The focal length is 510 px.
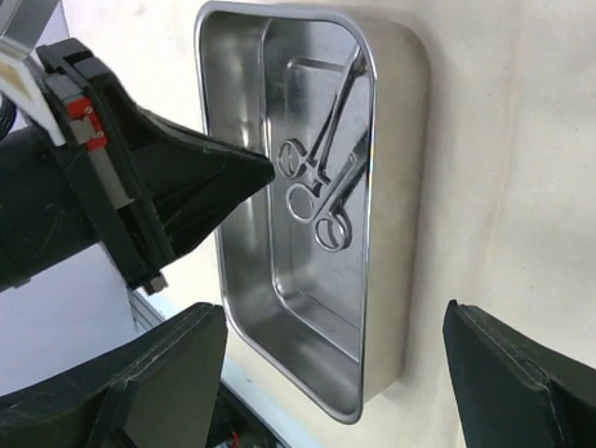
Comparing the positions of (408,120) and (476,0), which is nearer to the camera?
(476,0)

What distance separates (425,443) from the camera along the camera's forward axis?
1.041ft

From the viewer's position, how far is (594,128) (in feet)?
0.60

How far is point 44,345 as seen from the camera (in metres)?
0.77

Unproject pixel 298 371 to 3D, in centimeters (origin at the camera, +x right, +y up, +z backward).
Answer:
(0.1, -10.4, -35.7)

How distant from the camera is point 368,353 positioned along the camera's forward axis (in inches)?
10.98

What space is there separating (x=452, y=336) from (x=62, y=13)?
2.243 ft

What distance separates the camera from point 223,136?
1.184 feet

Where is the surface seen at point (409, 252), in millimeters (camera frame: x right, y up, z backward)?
(61, -16, -274)

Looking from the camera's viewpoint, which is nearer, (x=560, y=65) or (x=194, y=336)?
(x=194, y=336)

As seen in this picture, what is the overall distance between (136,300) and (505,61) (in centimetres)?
70.9

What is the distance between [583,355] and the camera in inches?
8.26

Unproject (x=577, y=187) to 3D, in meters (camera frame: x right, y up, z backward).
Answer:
(0.110, 0.014, -0.193)

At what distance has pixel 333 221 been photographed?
333 mm

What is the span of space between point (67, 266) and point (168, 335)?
71.1 centimetres

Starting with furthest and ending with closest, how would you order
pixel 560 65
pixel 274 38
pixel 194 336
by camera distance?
pixel 274 38 > pixel 560 65 > pixel 194 336

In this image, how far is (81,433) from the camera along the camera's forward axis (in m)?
0.07

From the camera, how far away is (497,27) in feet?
0.67

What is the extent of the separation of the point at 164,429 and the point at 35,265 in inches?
5.74

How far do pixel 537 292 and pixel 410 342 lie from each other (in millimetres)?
99

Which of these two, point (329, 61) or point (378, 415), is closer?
point (329, 61)

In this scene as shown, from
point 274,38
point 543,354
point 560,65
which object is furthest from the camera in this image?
point 274,38

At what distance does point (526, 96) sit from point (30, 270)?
0.21 m
